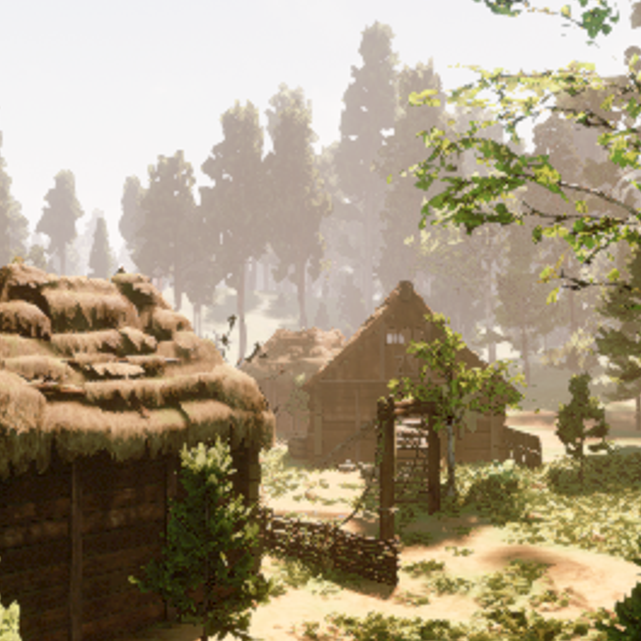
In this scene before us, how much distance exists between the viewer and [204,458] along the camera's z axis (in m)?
11.4

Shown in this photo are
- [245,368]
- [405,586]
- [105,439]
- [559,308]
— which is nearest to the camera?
[105,439]

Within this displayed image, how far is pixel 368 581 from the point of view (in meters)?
17.3

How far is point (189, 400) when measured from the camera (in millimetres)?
14189

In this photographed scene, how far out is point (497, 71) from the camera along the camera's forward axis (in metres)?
14.3

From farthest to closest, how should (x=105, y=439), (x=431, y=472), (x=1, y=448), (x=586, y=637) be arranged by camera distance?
(x=431, y=472) > (x=586, y=637) > (x=105, y=439) > (x=1, y=448)

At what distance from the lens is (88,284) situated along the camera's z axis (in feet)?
47.9

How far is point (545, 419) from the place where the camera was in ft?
153

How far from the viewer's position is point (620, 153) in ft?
39.9

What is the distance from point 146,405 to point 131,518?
6.77 feet

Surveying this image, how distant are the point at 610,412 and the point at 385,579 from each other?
38.2m

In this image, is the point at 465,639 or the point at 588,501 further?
the point at 588,501

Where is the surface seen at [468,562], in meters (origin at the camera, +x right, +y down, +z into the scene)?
(3.37, 5.68, 18.10)

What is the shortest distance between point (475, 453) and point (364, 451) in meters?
4.86

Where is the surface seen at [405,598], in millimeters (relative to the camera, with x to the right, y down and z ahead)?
(1744, 5945, 16355)

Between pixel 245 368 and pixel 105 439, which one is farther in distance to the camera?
pixel 245 368

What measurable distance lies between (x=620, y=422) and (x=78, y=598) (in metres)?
41.0

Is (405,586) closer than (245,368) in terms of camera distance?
Yes

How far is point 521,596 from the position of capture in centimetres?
1618

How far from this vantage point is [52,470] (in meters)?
12.4

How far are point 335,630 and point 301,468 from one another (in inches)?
675

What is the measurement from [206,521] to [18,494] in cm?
321

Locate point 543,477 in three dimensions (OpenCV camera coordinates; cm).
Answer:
(739, 538, 2655)
